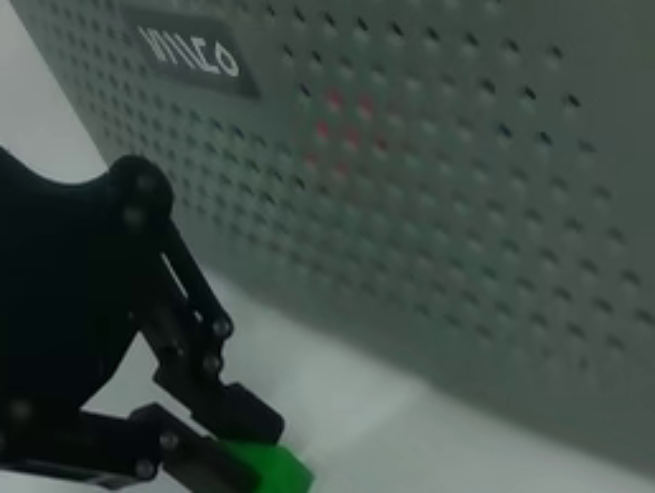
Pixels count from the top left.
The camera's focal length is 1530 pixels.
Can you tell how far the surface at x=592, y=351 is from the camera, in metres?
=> 0.328 metres from the camera.
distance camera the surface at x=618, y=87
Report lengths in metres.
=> 0.267 metres from the camera.
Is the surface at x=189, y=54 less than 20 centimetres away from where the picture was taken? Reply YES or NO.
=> NO
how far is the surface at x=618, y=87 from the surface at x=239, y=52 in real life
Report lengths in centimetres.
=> I'd say 11.4 centimetres.
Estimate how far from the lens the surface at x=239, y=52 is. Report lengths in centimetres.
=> Depth: 35.6 centimetres.
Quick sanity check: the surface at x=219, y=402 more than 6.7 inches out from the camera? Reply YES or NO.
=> YES
